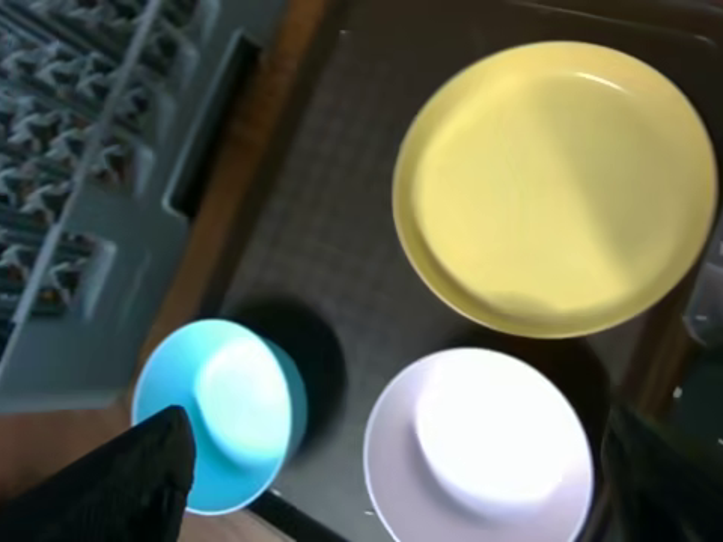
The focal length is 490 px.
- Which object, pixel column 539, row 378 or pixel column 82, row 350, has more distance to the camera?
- Pixel column 82, row 350 is farther.
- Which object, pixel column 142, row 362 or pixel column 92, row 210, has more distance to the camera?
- Pixel column 142, row 362 is farther.
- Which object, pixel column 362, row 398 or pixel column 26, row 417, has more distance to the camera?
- Pixel column 26, row 417 is farther.
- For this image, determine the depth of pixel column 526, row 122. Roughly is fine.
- Maybe 31 centimetres.
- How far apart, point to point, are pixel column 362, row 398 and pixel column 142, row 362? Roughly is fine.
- approx 19 centimetres
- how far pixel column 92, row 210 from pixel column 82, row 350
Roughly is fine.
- Approximately 10 centimetres.
